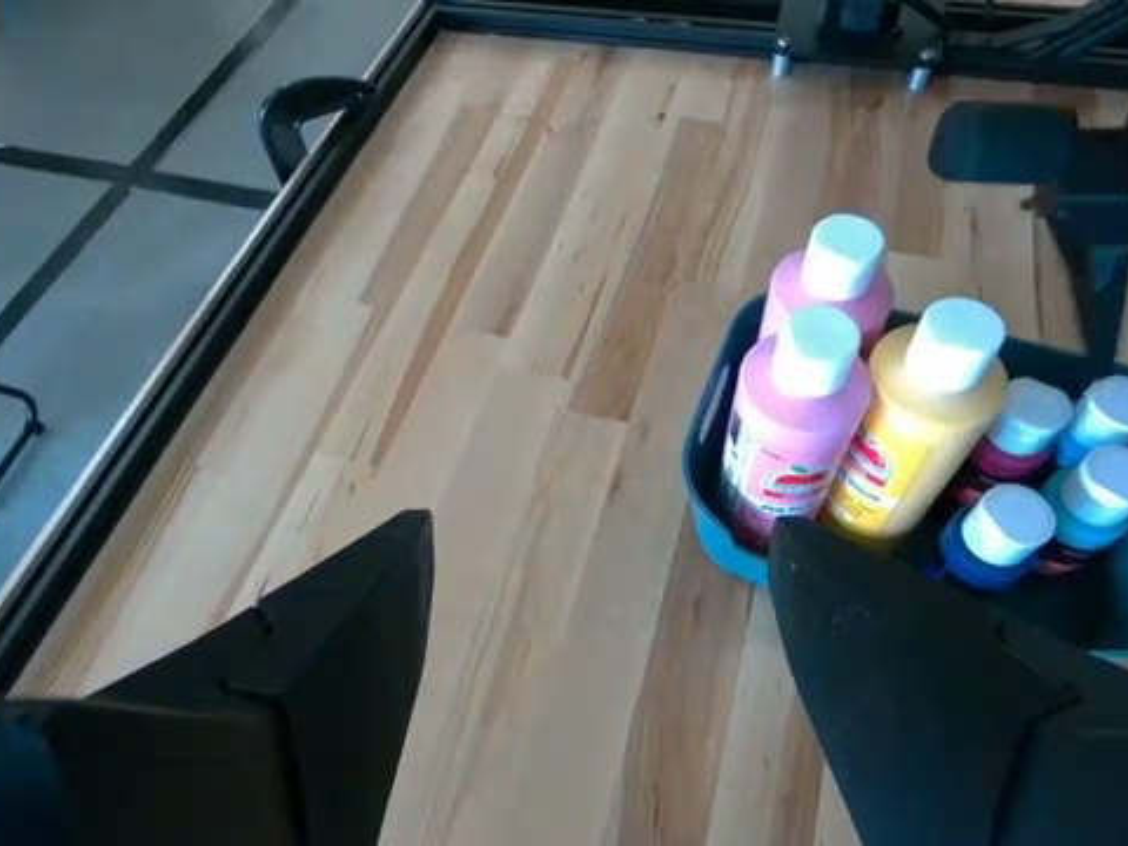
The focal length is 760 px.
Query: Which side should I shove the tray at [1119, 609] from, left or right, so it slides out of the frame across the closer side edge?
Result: left
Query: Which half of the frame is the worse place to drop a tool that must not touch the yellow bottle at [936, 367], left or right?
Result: right
